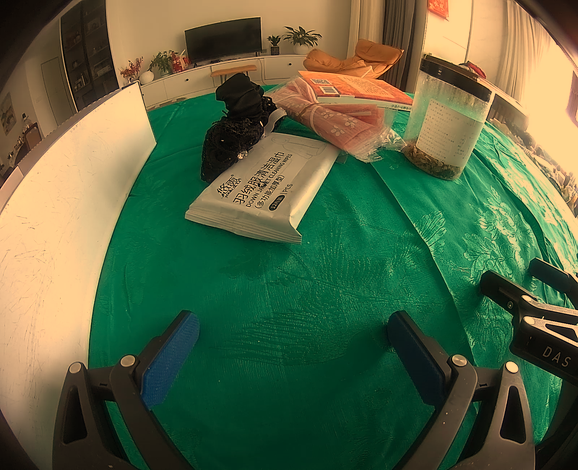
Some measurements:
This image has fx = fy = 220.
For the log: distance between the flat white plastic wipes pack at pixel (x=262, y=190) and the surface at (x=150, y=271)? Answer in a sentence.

From the flat white plastic wipes pack at pixel (x=262, y=190) to the surface at (x=150, y=271) it is 9.4 centimetres.

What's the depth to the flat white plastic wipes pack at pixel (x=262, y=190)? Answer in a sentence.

The distance from the camera to the flat white plastic wipes pack at pixel (x=262, y=190) is 14.6 centimetres.

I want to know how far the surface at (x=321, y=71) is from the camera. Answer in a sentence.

From where the picture was taken, the surface at (x=321, y=71) is about 142.9 centimetres away.

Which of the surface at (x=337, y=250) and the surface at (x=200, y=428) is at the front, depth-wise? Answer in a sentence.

For the surface at (x=337, y=250) versus the surface at (x=200, y=428), closer to the camera is the surface at (x=200, y=428).

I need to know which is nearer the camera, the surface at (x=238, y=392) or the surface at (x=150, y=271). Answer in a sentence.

Looking at the surface at (x=238, y=392) and the surface at (x=150, y=271), what sits nearer the lens is the surface at (x=238, y=392).

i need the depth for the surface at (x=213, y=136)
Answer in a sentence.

The surface at (x=213, y=136) appears at a camera distance of 14.1 centimetres.

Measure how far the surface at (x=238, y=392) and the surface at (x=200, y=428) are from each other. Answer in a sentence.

A string stretched from the surface at (x=238, y=392) to the surface at (x=200, y=428) would measure 3.0 centimetres.

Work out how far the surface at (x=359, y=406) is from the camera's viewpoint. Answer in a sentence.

From where the picture was taken, the surface at (x=359, y=406) is about 8.5 centimetres away.

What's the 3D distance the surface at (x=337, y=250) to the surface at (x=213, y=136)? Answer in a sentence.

From the surface at (x=337, y=250) to the surface at (x=213, y=136) it is 11.9 centimetres.

